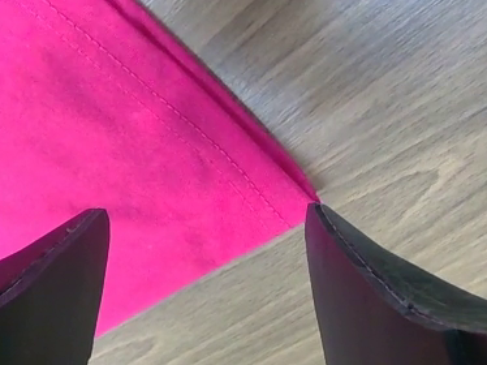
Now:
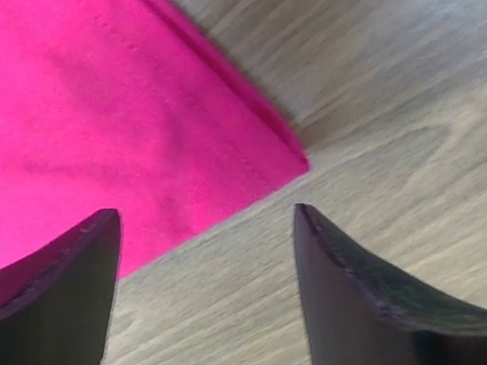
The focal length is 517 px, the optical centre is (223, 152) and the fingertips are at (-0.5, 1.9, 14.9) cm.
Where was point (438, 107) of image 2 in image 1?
[427, 156]
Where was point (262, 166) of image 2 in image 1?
[282, 207]
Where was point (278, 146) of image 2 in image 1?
[295, 190]
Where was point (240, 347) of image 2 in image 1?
out of view
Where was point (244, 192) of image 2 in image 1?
[264, 229]
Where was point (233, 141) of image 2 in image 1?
[258, 186]
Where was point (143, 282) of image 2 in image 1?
[167, 309]
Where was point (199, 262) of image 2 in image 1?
[219, 290]
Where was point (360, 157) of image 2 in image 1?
[362, 197]
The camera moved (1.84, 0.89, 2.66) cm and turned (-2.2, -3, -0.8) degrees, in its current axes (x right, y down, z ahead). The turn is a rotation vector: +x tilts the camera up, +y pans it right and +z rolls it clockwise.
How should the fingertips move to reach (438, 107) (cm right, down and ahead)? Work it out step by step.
In image 1: (427, 156)
Lens distortion: small
Corrected for the turn = (427, 156) rotated by (2.2, 3, 0.8) degrees = (459, 139)
Parallax in y = 139 − 107 = 32 px
Pixels from centre = 139 − 152 = -13 px
Depth = (focal length × move down − pixels from centre × move ahead) / parallax = (517 × 0.89 − (-13) × 2.66) / 32 = (460.13 − (-34.58)) / 32 = 494.71 / 32 = 15.5 cm
Right of the camera = (x − centre x) × depth / focal length = (438 − 223) × 15.5 / 517 = 6.4 cm
Down from the camera = (y − centre y) × depth / focal length = (107 − 152) × 15.5 / 517 = -1.3 cm
Offset = (right, down, depth) − fingertips = (6.4, -1.3, 15.5) − (-0.5, 1.9, 14.9) = (6.9, -3.2, 0.6) cm
Would the fingertips close on that exact spot? no
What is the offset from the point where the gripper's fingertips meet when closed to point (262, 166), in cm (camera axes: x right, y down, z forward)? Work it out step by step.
In image 1: (282, 207)
Lens distortion: small
Corrected for the turn = (282, 207) rotated by (2.2, 3, 0.8) degrees = (309, 188)
Parallax in x = 309 − 262 = 47 px
Pixels from centre = 309 − 223 = 86 px
Depth = (focal length × move right − pixels from centre × move ahead) / parallax = (517 × 1.84 − 86 × 2.66) / 47 = (951.28 − 228.76) / 47 = 722.52 / 47 = 15.4 cm
Right of the camera = (x − centre x) × depth / focal length = (262 − 223) × 15.4 / 517 = 1.2 cm
Down from the camera = (y − centre y) × depth / focal length = (166 − 152) × 15.4 / 517 = 0.4 cm
Offset = (right, down, depth) − fingertips = (1.2, 0.4, 15.4) − (-0.5, 1.9, 14.9) = (1.7, -1.5, 0.5) cm
Would the fingertips close on that exact spot? maybe
